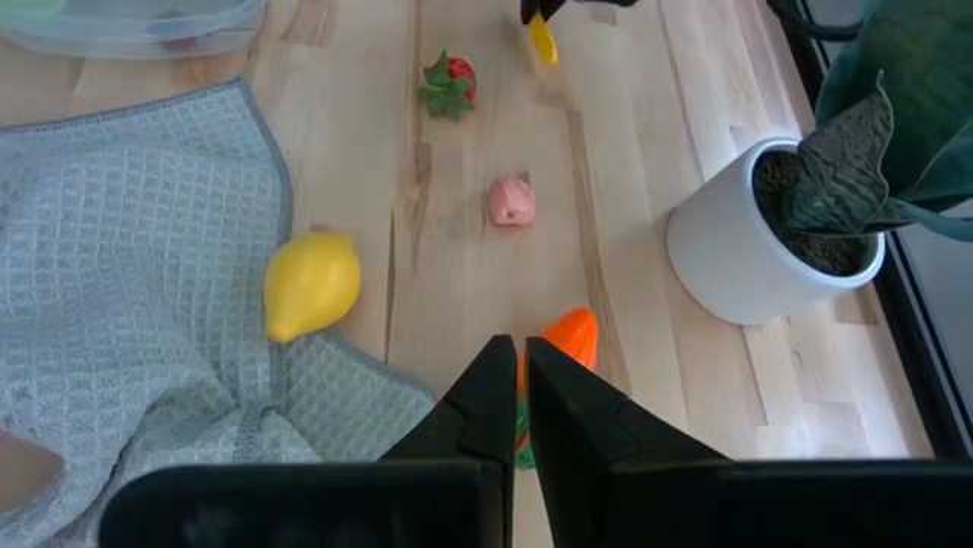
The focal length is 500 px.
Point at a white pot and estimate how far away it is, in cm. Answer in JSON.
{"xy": [748, 280], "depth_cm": 28.4}
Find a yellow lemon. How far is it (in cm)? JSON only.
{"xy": [312, 276], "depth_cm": 22.2}
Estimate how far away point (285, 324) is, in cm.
21.7
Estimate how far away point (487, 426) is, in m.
0.07
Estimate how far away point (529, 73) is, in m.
0.36
